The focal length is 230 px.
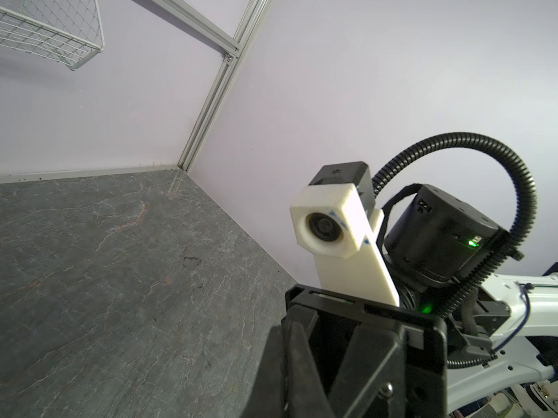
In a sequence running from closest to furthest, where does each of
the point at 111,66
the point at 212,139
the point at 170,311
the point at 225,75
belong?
the point at 170,311 < the point at 111,66 < the point at 225,75 < the point at 212,139

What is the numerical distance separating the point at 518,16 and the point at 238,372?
2.826 feet

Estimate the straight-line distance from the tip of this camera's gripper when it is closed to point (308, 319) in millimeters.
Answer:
41

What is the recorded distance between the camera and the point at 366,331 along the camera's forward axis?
11.0 cm

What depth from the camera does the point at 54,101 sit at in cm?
43.5

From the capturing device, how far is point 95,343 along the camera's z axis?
1.078ft

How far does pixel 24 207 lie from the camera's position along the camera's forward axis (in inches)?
15.98

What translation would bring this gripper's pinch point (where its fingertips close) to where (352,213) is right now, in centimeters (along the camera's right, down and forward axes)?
(3.3, -4.8, 1.1)

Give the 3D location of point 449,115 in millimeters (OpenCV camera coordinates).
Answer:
(409, -210, 556)

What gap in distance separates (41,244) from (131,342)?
0.691 ft

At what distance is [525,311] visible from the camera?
240 millimetres

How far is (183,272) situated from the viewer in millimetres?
498

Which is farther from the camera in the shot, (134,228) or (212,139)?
(212,139)

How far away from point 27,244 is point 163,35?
17.81 inches

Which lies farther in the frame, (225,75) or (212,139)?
(212,139)

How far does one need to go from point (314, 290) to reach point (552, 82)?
0.704 meters

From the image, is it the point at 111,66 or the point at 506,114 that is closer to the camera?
the point at 111,66

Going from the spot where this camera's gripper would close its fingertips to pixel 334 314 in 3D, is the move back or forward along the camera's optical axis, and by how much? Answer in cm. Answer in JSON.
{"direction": "forward", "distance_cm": 3.3}

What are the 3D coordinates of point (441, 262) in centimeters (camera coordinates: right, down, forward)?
(11.7, 3.6, 16.8)

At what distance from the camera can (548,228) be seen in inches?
21.03

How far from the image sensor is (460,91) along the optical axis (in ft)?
1.767

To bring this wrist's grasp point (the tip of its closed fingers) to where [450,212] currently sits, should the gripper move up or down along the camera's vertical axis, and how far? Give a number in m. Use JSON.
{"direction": "up", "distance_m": 0.047}

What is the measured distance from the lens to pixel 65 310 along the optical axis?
0.336 m

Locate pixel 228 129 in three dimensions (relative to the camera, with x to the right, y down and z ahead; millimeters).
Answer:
(-160, -241, 756)

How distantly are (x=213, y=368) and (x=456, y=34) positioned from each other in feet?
2.659

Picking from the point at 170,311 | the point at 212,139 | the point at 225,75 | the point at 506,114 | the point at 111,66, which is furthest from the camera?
the point at 212,139

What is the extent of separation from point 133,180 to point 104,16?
1.069 ft
